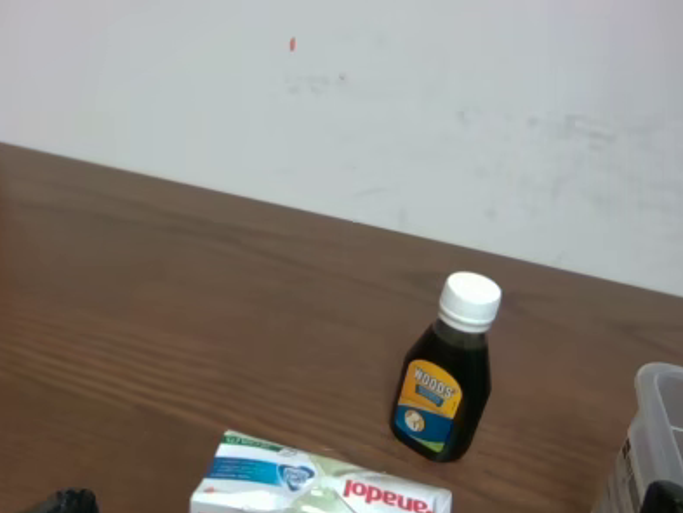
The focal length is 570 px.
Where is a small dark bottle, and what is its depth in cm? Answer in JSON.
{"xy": [444, 390], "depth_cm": 31.4}
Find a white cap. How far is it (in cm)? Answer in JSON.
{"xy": [466, 305], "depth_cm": 29.0}
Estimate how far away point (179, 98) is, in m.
0.60
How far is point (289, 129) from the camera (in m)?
0.59
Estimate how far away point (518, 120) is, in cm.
54.0
